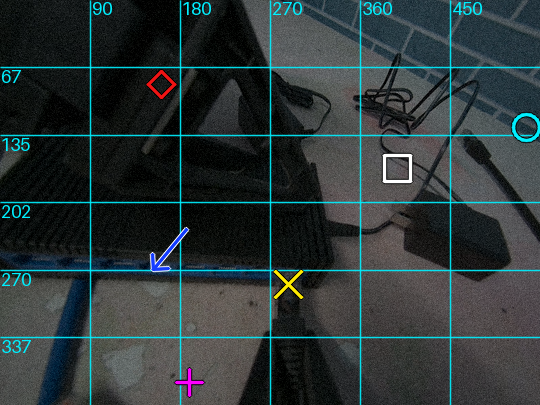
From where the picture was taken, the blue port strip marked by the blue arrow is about 0.105 m away.
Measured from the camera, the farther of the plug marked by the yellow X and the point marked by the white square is the point marked by the white square.
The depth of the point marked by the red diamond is 0.064 m.
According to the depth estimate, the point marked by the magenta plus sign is 0.091 m from the camera.
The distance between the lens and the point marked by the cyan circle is 0.314 m.
